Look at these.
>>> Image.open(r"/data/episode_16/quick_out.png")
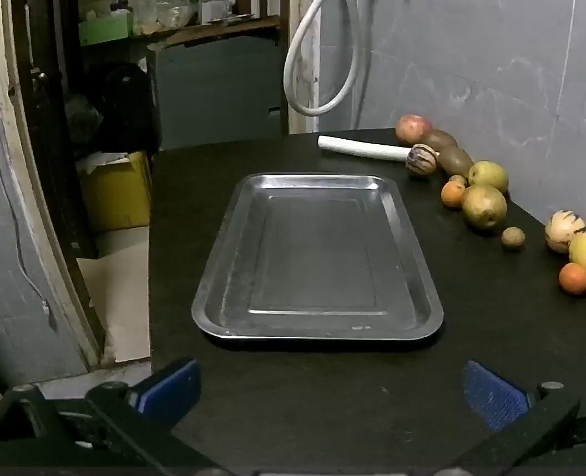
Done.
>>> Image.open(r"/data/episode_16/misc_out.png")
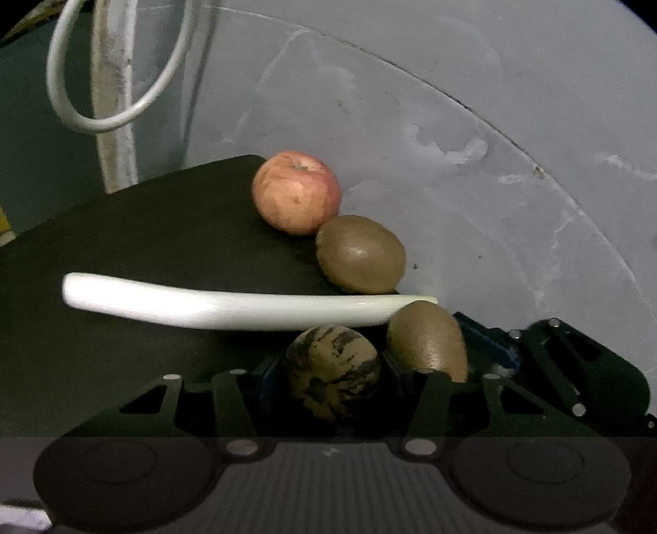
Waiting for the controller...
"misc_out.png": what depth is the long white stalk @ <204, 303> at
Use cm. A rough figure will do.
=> about 13 cm
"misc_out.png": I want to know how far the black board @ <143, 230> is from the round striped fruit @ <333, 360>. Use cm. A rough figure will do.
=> about 16 cm
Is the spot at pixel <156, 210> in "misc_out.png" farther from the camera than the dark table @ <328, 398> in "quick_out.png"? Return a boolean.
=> false
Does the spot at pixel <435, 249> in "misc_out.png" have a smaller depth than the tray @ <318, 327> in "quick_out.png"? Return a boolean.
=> true
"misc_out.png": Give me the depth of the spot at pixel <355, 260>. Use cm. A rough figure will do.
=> about 17 cm
